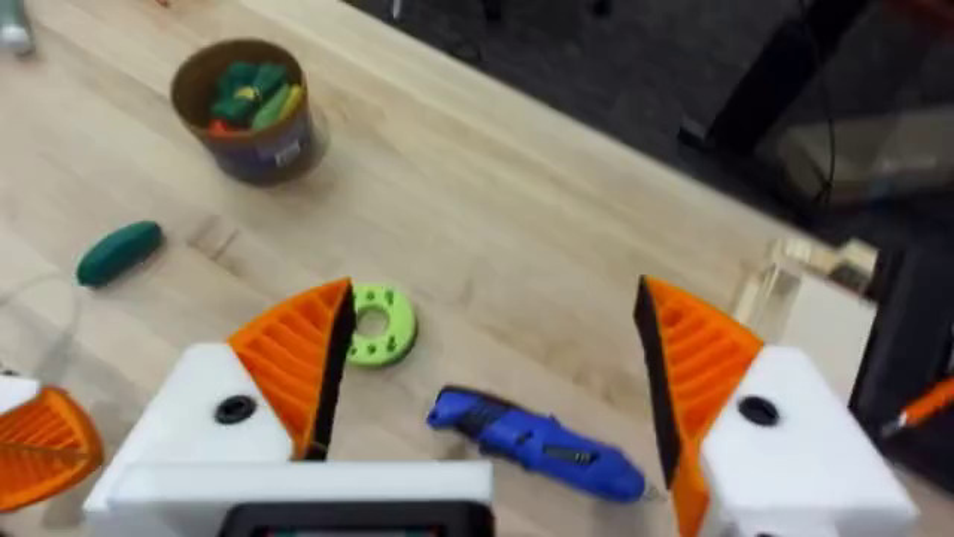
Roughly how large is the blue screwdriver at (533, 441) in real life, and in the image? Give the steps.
True span: about 20.1 cm
Edges: (434, 402), (645, 485)
Apparent span = sqrt((645 - 434)^2 + (485 - 402)^2) = 227 px
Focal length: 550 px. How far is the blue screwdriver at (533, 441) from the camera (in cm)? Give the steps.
Distance = focal length * true span / apparent span = 550 * 20.1 / 227 = 48.7 cm
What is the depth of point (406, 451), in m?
0.52
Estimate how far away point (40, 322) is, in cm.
54.7
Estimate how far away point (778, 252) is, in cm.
62.4
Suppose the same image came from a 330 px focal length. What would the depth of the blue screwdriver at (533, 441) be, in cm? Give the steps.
Distance = focal length * true span / apparent span = 330 * 20.1 / 227 = 29.2 cm
